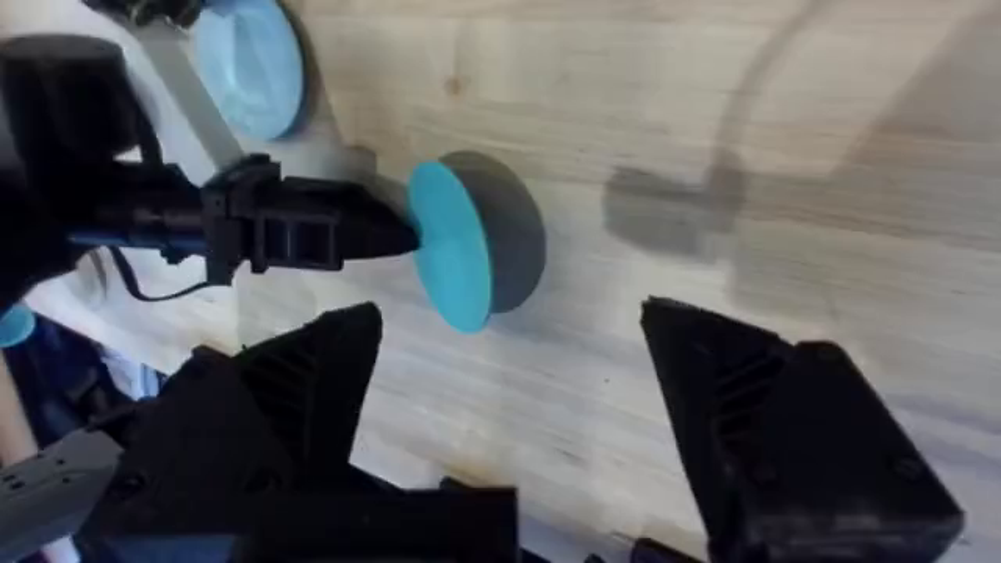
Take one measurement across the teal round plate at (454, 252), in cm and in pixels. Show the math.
Real span ~ 11.0 cm
Edge pixels: (435, 162), (466, 332)
Apparent span = sqrt((466 - 435)**2 + (332 - 162)**2) = 173 px
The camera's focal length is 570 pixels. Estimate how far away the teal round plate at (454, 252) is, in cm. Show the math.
Distance = focal length * real span / apparent span = 570 * 11.0 / 173 = 36.2 cm
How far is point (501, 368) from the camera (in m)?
0.420
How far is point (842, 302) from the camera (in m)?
0.290
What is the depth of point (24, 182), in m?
0.303
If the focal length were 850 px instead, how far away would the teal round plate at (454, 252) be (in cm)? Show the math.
Distance = focal length * real span / apparent span = 850 * 11.0 / 173 = 54.0 cm
